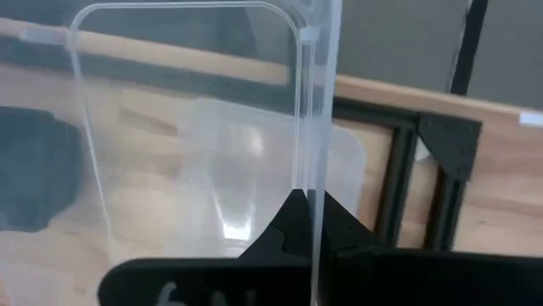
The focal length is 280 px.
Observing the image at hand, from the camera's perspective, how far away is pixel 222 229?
0.997 ft

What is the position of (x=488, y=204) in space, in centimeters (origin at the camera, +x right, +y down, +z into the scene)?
(22.8, 5.1, 29.0)

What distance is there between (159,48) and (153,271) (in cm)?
30.7

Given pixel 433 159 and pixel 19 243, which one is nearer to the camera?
pixel 433 159

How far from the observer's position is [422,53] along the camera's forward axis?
0.294 meters

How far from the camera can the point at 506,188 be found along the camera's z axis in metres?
0.289

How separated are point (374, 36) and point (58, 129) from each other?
0.362 metres

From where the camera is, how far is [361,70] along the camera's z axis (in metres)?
0.295

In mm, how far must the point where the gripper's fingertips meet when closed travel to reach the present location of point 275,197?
190

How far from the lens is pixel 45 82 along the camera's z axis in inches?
11.95

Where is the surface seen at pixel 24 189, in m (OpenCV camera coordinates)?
(-0.282, 0.038, 0.312)

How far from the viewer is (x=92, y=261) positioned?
0.315 meters

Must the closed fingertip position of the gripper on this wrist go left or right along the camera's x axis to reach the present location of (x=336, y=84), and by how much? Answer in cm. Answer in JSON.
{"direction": "right", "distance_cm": 5.6}

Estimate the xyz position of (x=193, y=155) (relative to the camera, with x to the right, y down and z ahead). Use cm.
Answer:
(-8.7, -0.1, 30.3)

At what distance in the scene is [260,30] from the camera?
283 mm

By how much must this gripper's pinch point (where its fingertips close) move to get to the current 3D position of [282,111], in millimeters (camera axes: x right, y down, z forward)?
(0, -64, 181)

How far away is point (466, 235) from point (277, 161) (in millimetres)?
216

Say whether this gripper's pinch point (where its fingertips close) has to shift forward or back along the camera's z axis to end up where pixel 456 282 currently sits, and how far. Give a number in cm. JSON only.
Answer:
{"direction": "back", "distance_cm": 7.3}

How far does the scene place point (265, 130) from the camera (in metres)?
0.294

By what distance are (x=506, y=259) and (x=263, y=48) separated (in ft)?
0.924

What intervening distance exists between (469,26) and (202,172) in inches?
12.80

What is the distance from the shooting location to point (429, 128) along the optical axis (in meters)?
0.266

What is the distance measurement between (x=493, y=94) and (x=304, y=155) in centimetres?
21.2
